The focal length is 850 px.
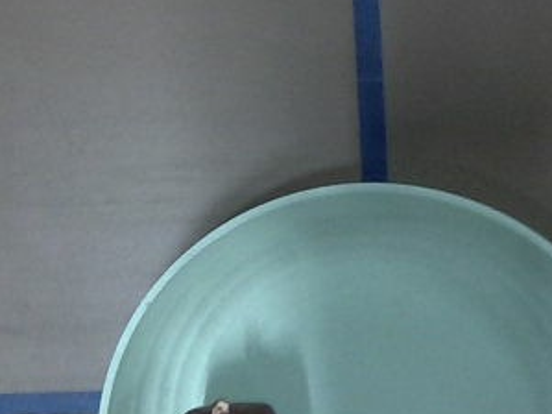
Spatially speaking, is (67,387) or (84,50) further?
(67,387)

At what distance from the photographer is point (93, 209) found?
1.007 ft

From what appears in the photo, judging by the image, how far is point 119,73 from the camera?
29.5 cm

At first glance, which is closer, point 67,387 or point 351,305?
point 351,305

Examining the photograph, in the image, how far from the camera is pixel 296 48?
0.286 meters

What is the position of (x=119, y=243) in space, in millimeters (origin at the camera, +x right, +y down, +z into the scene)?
(-55, 13, 308)

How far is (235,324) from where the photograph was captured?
1.007ft

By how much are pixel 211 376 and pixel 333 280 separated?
0.186ft

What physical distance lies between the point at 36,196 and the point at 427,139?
0.139 meters

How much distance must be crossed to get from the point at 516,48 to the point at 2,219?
0.189 m

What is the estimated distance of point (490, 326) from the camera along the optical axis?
29.6 cm

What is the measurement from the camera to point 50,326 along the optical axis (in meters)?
0.319

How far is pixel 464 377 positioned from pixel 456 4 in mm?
130

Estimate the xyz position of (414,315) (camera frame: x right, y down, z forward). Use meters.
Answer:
(0.048, 0.038, 0.299)

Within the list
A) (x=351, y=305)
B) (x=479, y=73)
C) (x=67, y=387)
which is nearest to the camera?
(x=479, y=73)

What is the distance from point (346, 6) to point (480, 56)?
0.048 metres

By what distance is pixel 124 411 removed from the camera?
29.4 centimetres

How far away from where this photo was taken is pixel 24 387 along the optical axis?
325 millimetres

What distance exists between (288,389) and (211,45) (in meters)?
0.125

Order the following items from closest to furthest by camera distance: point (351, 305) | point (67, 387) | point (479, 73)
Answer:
1. point (479, 73)
2. point (351, 305)
3. point (67, 387)

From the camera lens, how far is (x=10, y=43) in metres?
0.297

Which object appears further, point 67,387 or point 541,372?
point 67,387

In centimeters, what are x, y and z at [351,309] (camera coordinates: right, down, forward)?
(2.7, 3.6, 30.1)
